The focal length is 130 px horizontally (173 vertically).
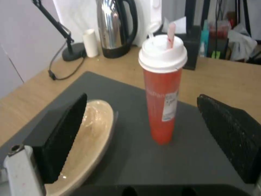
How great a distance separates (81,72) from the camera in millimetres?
620

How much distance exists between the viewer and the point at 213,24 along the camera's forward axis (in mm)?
968

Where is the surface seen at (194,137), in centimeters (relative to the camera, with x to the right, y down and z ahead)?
(16.4, 7.7, 33.3)

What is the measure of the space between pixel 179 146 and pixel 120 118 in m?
0.178

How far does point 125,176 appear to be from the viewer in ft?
0.977

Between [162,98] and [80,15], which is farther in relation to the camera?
[80,15]

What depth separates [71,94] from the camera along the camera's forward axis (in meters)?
0.521

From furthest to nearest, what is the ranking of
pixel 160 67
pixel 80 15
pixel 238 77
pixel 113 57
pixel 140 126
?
pixel 80 15 → pixel 113 57 → pixel 238 77 → pixel 140 126 → pixel 160 67

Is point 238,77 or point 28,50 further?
point 28,50

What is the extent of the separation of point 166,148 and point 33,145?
302 millimetres

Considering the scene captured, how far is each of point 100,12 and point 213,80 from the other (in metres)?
0.507

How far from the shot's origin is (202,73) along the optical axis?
1.611 feet

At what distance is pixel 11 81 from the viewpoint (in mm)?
867

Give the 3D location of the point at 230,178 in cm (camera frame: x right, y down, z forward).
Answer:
(20.5, 12.5, 26.3)

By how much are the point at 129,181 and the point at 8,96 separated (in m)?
0.637

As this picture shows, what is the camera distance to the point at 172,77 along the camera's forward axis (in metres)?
0.231

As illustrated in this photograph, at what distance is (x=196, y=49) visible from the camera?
474 mm

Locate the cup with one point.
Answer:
(162, 89)
